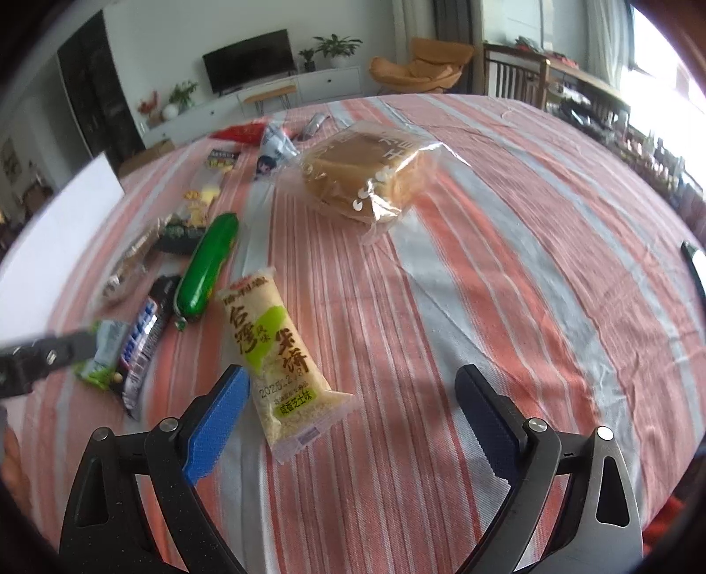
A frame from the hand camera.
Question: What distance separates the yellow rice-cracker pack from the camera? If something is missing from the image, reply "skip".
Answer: Maybe 121 millimetres.

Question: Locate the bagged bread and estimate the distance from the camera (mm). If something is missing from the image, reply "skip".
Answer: (x=366, y=175), 145 millimetres

